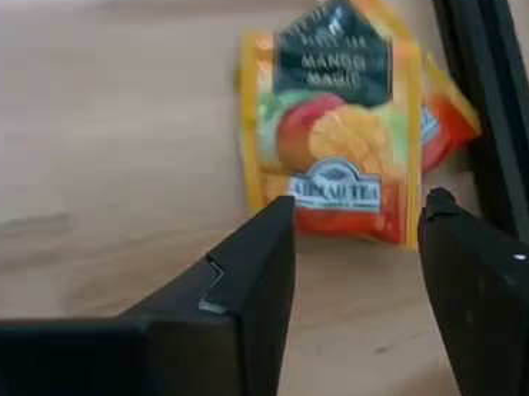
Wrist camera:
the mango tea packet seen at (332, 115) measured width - 6.9 centimeters.
